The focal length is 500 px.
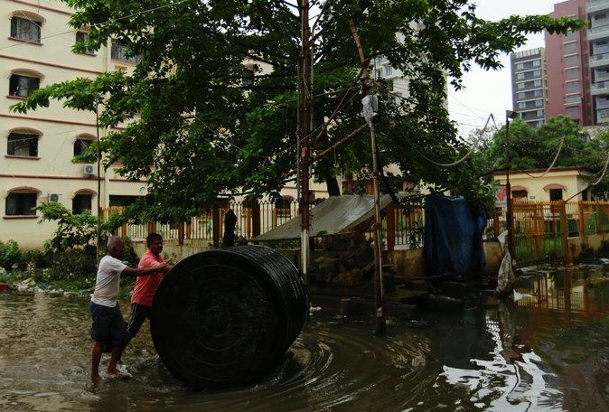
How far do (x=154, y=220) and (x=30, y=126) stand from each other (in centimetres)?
1437

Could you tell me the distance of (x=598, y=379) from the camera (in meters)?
5.17

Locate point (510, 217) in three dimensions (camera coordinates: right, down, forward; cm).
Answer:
(528, 29, 1290)

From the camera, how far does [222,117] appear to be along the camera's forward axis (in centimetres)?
1121

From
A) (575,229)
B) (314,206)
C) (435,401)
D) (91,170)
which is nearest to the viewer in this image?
(435,401)

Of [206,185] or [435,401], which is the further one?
[206,185]

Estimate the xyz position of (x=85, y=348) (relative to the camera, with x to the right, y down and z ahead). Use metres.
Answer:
(-3.05, 1.98, 7.01)

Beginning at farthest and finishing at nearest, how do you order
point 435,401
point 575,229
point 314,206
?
point 575,229
point 314,206
point 435,401

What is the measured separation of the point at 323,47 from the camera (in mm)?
11813

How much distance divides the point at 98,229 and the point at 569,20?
12727 millimetres

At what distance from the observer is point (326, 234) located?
33.5 ft

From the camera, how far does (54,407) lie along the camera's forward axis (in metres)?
4.61

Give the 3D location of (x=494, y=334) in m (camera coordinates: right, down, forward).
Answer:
(2.80, 1.89, 7.44)

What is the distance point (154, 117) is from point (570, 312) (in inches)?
366

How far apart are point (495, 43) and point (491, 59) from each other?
34 centimetres

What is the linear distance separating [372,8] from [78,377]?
9.40 meters

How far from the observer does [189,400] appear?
190 inches

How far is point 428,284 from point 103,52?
66.1ft

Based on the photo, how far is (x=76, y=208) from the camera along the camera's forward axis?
23.5 meters

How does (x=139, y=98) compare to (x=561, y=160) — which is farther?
(x=561, y=160)

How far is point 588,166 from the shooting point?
95.4 feet

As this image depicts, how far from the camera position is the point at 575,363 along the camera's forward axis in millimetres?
5773

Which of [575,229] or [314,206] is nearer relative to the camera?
[314,206]
